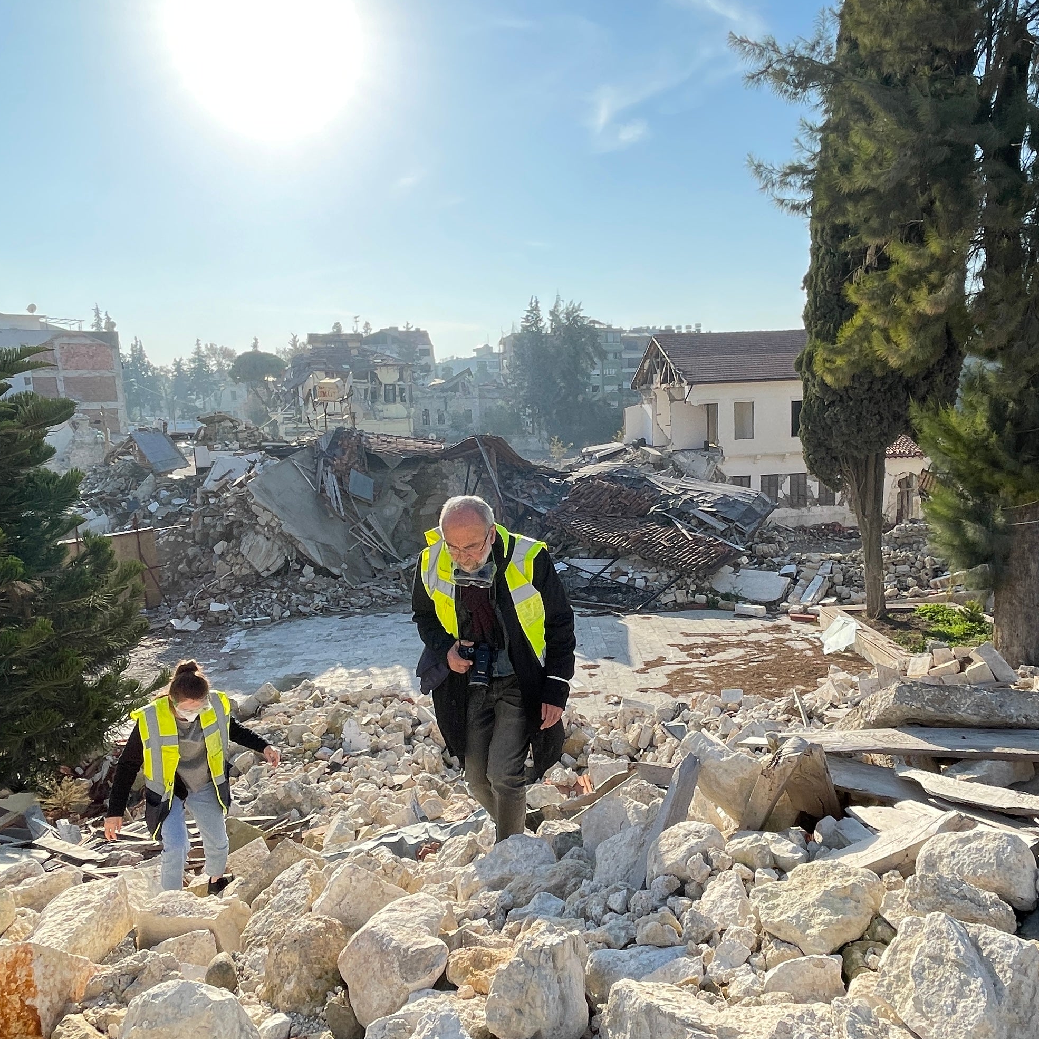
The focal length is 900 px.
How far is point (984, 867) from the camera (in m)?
2.645
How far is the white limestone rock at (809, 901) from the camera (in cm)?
266.4
